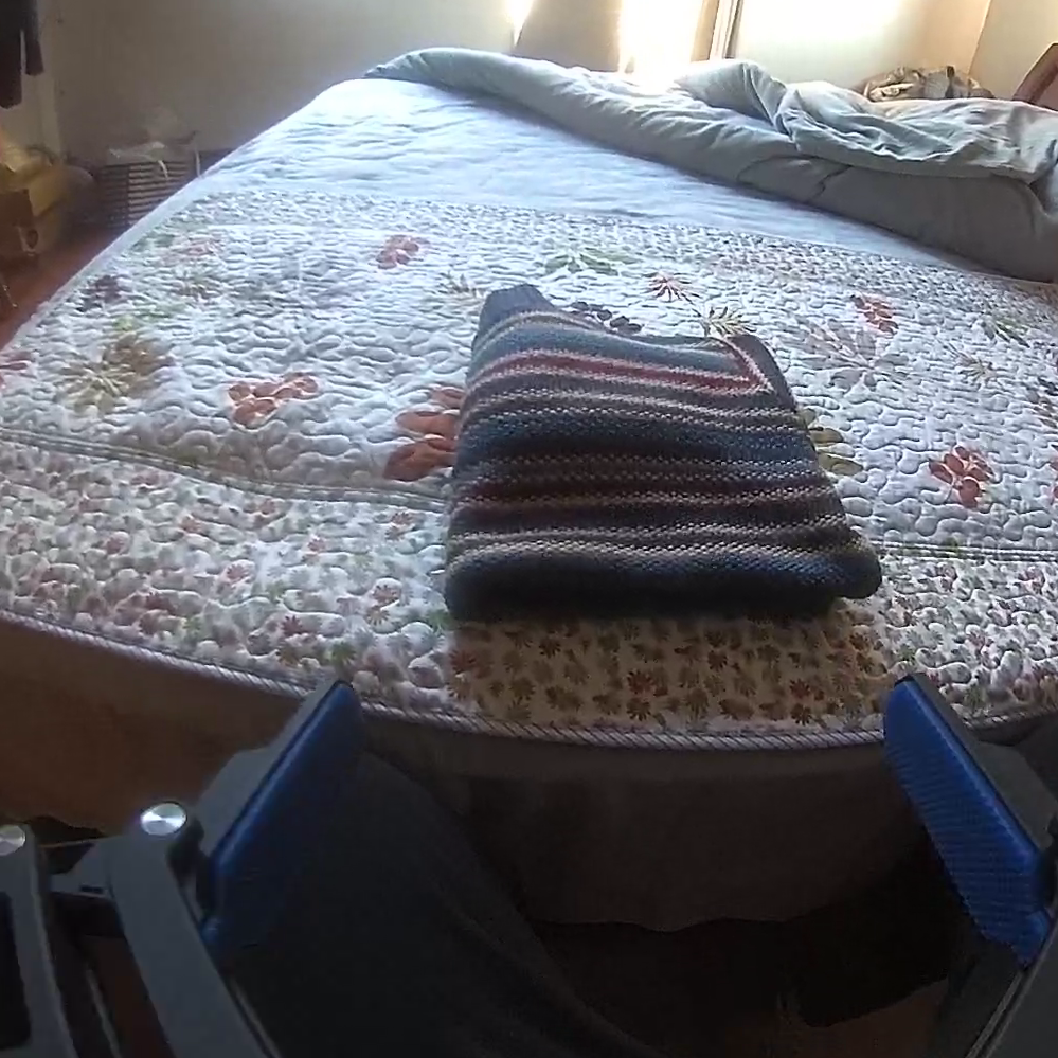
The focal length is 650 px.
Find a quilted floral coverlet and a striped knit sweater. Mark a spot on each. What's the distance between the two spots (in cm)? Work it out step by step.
Quilted floral coverlet: at (202, 464), depth ≈ 41.0 cm
Striped knit sweater: at (621, 473), depth ≈ 39.8 cm
Difference in the image plane ≈ 31.2 cm
Depth difference = 41.0 - 39.8 = 1.2 cm
Straight-line distance = sqrt(difference in the image plane^2 + depth difference^2) = sqrt(31.2^2 + 1.2^2) = 31.2 cm
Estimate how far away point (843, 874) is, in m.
0.438
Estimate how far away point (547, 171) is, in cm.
107.2
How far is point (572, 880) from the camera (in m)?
0.408
